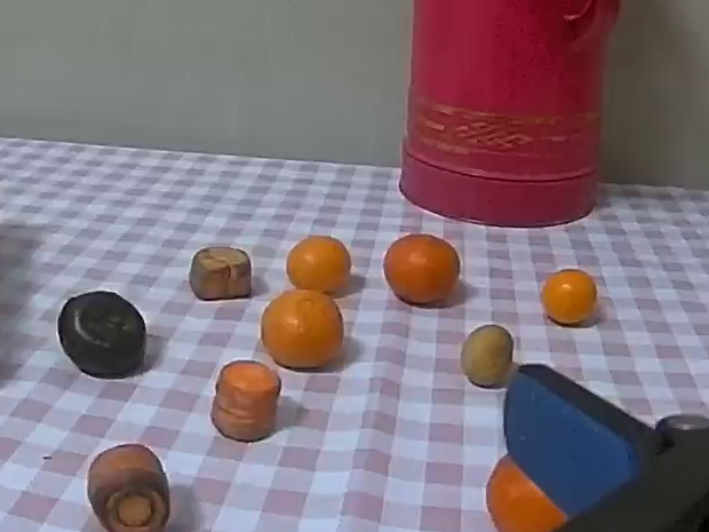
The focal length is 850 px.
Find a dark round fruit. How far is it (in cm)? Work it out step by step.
Pixel: (96, 328)
Opposite edges: (58, 334), (145, 334)
Span in pixels = 145 - 58 = 87 px
Real span ≈ 4.0 cm
Distance from the camera = focal length · real span / span in pixels = 850 · 4.0 / 87 = 39.1 cm
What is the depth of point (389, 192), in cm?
64.0
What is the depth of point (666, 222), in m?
0.575
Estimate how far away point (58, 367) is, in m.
0.391
